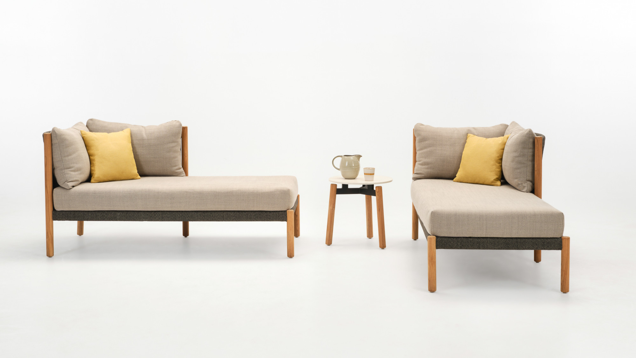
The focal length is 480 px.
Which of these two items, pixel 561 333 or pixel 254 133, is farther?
pixel 254 133

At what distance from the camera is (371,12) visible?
507 cm

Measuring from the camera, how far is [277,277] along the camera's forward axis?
273 cm

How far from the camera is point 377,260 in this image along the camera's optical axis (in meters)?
3.05

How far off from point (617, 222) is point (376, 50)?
2770 mm

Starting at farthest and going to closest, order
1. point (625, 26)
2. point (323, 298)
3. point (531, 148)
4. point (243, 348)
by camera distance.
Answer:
point (625, 26), point (531, 148), point (323, 298), point (243, 348)

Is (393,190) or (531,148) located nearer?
(531,148)

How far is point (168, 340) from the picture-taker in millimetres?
1924

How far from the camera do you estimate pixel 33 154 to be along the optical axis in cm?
538

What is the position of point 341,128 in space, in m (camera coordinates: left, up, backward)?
(-0.25, 0.54, -5.09)

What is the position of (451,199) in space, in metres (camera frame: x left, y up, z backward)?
(-0.75, -0.11, -2.68)

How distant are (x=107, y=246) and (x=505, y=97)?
399 cm

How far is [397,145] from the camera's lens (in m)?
5.09

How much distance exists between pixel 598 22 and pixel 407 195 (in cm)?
262

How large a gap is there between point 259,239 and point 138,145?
3.83ft

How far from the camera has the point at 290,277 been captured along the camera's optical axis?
8.89ft

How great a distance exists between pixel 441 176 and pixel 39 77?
4.43m

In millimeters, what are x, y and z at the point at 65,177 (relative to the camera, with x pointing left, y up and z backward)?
(1636, 8, -3109)

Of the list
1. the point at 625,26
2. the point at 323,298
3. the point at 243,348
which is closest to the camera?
the point at 243,348

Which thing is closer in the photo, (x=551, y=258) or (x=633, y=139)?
(x=551, y=258)

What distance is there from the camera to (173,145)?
3691 mm

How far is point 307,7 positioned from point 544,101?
2.66 metres

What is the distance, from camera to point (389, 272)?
2797mm
